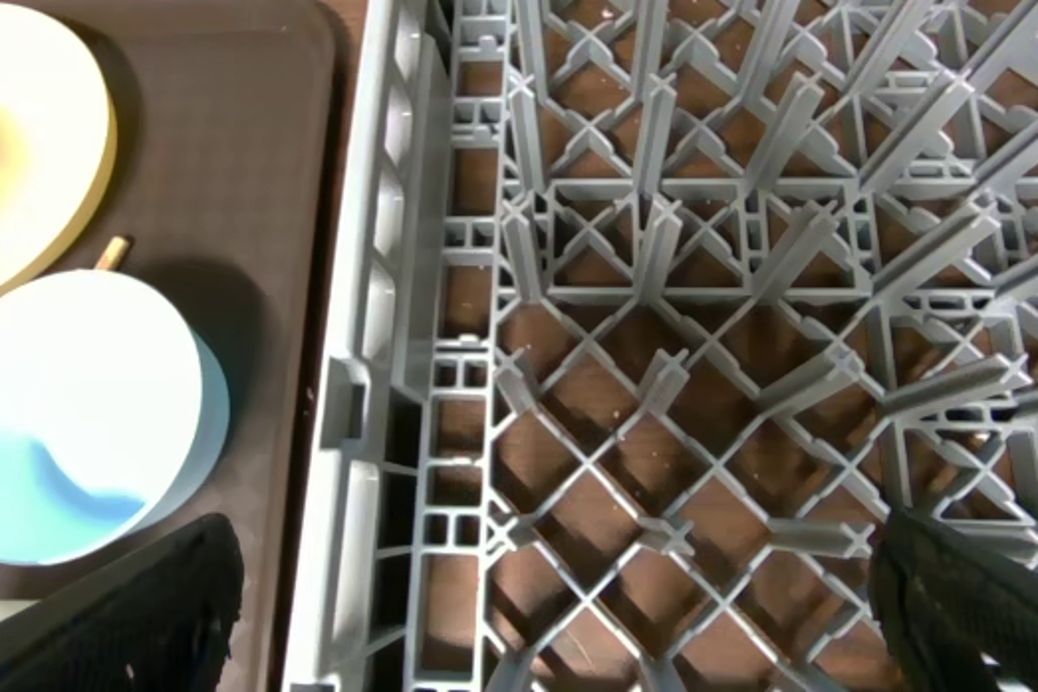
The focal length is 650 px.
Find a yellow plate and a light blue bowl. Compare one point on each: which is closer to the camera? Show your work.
Yellow plate: at (16, 115), depth: about 34.9 cm
Light blue bowl: at (72, 405), depth: about 29.8 cm
Compare the depths: 29.8 < 34.9
Closer: light blue bowl
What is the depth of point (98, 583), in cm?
7.0
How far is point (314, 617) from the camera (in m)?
0.182
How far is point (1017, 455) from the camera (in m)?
0.269
